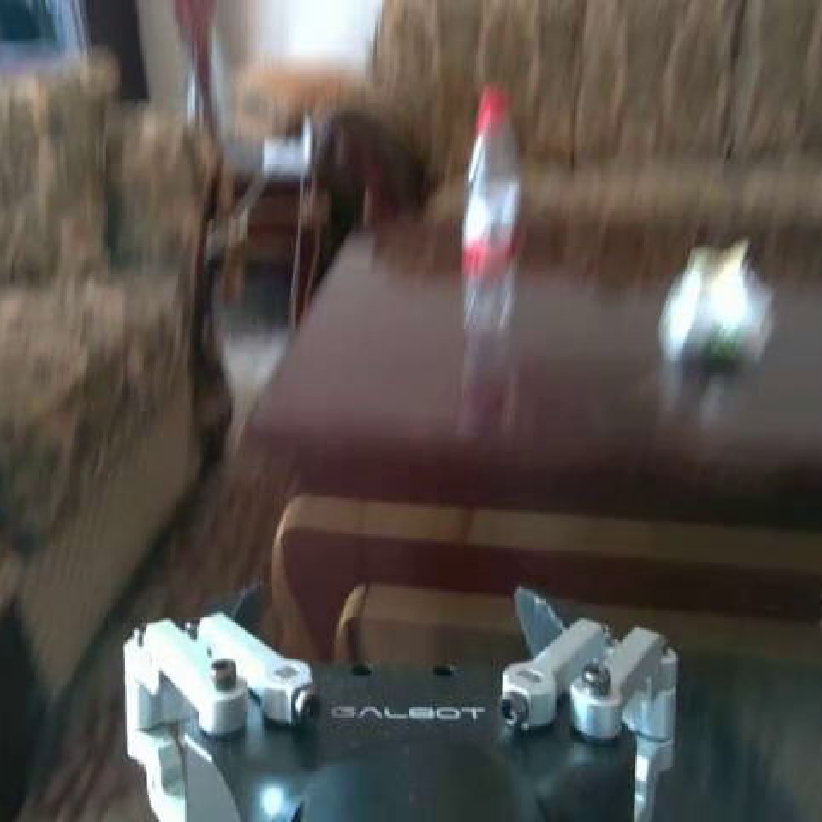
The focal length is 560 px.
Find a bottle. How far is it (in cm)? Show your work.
Pixel: (488, 235)
Endpoints: (467, 210), (518, 212)
Size in the image = √((518 − 467)² + (212 − 210)²) = 51 px
Real size ≈ 6.2 cm
Distance = focal length × real size ÷ size in the image = 560 × 6.2 ÷ 51 = 68.1 cm
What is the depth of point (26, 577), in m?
0.823
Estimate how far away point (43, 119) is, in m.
1.215
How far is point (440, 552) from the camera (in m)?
0.564
